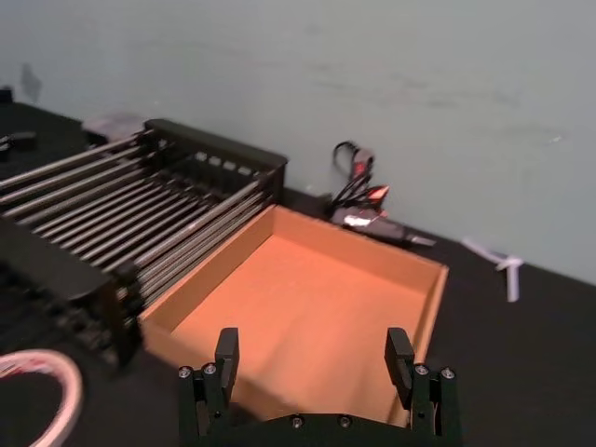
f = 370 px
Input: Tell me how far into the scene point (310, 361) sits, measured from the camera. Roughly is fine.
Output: 0.30 m
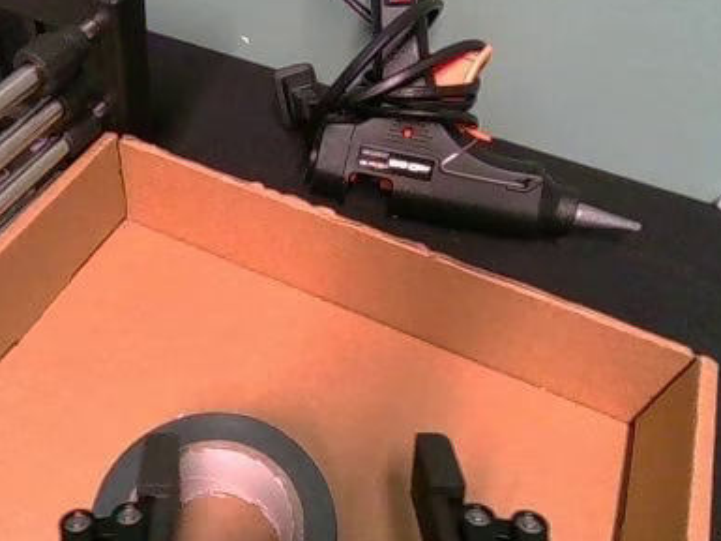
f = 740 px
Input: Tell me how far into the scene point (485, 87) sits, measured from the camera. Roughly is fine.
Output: 0.32 m
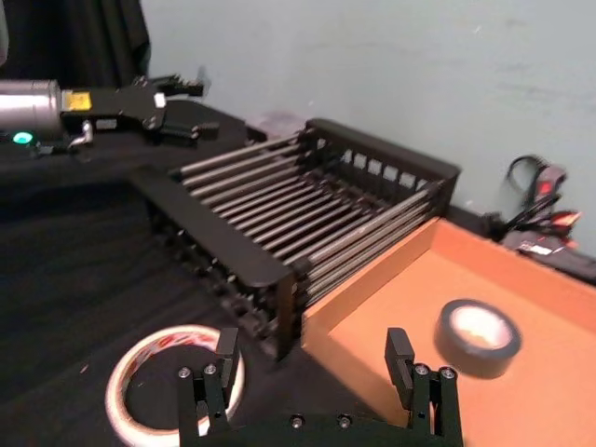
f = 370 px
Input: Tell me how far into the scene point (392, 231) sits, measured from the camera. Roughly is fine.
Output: 0.34 m
